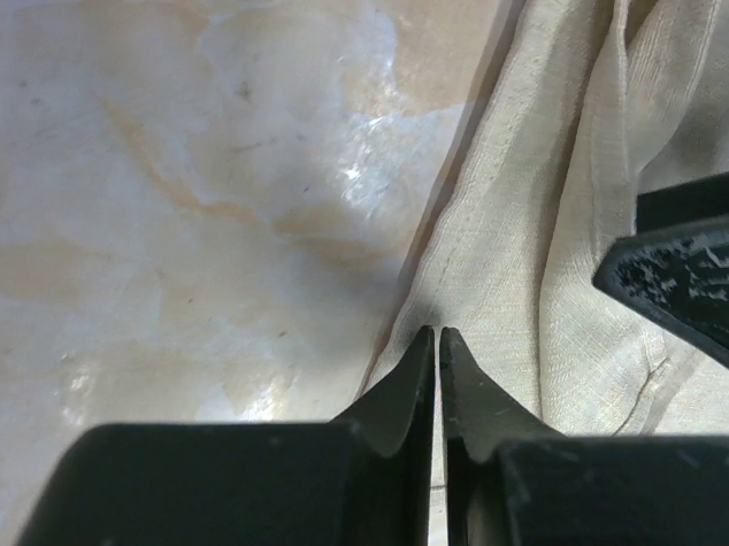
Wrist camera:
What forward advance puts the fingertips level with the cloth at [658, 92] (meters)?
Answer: 0.052 meters
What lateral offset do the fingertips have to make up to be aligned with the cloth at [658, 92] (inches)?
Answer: right by 2.5 inches
